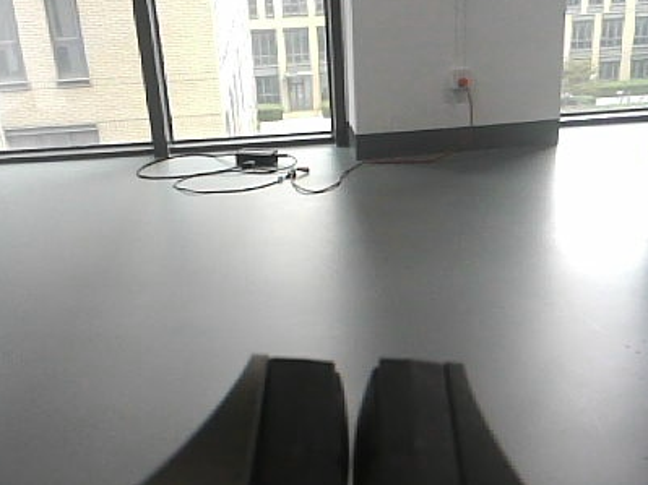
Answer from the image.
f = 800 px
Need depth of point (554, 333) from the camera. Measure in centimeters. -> 194.9 centimeters
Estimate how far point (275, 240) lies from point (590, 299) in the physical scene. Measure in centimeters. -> 101.4 centimeters
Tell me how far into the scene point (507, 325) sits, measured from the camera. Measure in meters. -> 1.998 meters
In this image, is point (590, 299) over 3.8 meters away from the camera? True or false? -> false
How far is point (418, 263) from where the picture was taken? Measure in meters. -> 2.378 meters
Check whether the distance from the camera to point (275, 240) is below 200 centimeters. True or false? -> false
